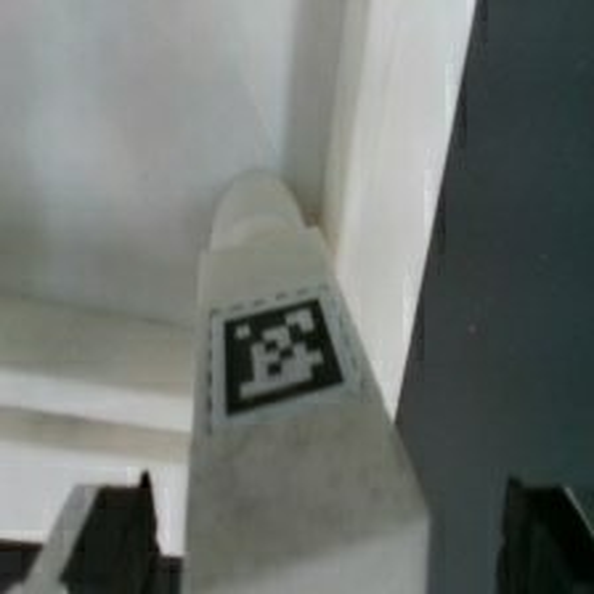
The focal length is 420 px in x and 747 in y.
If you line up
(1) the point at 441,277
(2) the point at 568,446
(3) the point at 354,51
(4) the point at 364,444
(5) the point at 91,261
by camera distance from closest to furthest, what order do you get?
(4) the point at 364,444, (3) the point at 354,51, (5) the point at 91,261, (1) the point at 441,277, (2) the point at 568,446

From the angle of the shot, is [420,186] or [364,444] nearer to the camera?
[364,444]

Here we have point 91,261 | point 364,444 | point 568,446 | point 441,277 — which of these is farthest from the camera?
point 568,446

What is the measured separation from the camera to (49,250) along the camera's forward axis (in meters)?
0.13

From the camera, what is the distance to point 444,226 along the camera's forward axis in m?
0.15

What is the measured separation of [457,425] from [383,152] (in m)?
0.09

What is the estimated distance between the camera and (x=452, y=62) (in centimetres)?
11.0

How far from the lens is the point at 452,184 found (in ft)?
0.49

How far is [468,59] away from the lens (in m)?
0.14

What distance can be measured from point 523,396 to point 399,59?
0.370ft

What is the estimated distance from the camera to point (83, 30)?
0.395 ft

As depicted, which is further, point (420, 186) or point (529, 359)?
point (529, 359)

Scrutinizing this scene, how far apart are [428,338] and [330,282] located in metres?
0.08

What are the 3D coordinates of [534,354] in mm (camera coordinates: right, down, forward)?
(95, 14, 172)

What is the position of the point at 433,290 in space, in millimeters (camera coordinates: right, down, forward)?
(50, 0, 159)

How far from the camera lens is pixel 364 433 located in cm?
6.2

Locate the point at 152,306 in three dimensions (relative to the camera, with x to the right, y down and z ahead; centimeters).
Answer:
(-5.1, 0.3, 14.3)

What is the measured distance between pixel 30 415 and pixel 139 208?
0.05 m

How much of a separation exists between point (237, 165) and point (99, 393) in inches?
2.22

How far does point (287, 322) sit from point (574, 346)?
0.15 meters

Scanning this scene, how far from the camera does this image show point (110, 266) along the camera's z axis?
0.452 ft

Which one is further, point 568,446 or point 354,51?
point 568,446

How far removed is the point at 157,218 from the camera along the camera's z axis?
136 millimetres
